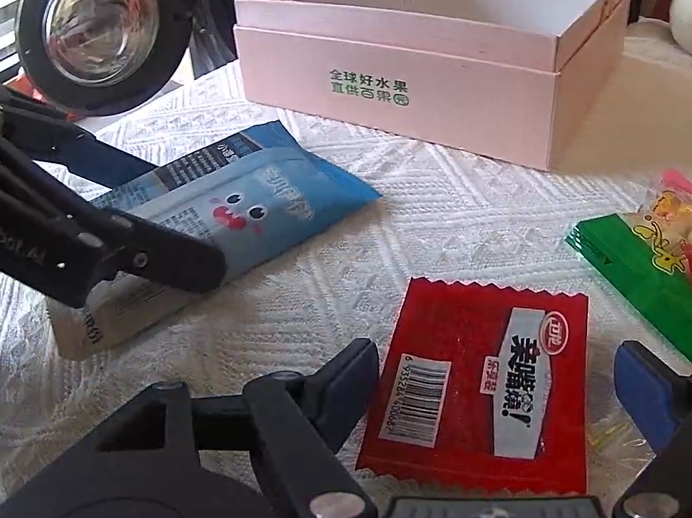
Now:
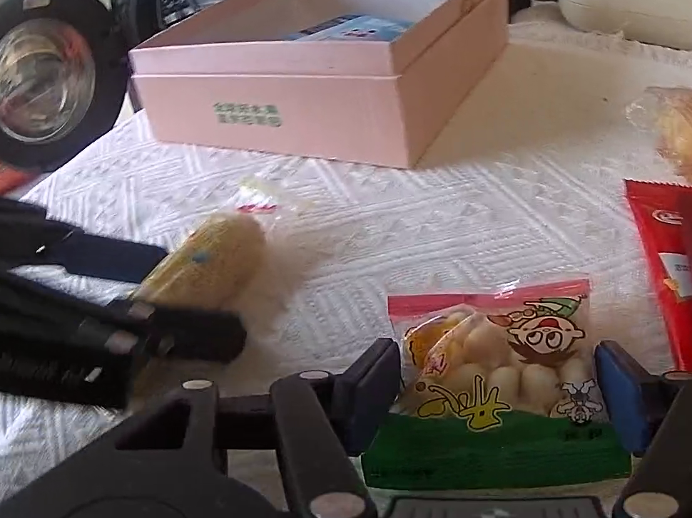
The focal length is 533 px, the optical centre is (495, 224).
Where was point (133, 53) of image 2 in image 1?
[238, 3]
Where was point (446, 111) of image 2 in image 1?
[575, 118]
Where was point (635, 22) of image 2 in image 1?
out of view
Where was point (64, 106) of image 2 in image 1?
[122, 52]
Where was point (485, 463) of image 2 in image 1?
hidden
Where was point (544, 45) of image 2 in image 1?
[659, 63]
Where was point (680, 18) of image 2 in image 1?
out of view
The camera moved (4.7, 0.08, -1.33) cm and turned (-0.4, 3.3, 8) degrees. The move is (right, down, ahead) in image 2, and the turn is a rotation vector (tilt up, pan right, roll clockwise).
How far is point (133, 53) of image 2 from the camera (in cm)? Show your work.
Same point in image 1: (238, 3)
Lens distortion: too large to triangulate
Estimated depth ~ 26.7 cm
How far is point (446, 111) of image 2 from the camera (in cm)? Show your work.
Same point in image 1: (575, 118)
Lens distortion: small
With the camera's turn undone = (575, 118) rotated by (0.4, -3.3, -8) degrees = (528, 107)
Disparity in x = 528 - 446 = 82 px
Pixels from centre = 528 - 495 = 33 px
Depth = (focal length * move right - pixels from centre * move ahead) / disparity = (533 * 4.7 - 33 * (-1.33)) / 82 = (2505.1 - (-43.89)) / 82 = 2548.99 / 82 = 31.1 cm
